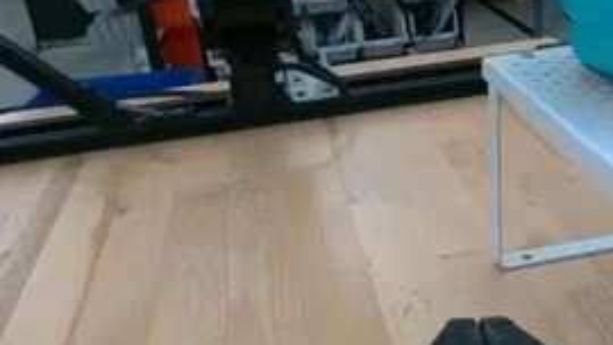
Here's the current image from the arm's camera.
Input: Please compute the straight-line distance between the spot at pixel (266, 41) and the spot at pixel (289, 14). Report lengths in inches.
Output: roughly 1.4 inches
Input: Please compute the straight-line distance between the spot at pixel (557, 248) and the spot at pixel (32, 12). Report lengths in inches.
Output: roughly 187.4 inches
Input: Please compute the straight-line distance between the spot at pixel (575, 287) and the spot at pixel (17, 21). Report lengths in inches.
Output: roughly 200.1 inches
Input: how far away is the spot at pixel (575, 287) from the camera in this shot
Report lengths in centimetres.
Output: roughly 43.4 centimetres
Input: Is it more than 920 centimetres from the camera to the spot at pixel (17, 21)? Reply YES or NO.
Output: NO
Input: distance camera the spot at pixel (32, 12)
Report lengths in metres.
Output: roughly 4.769 metres
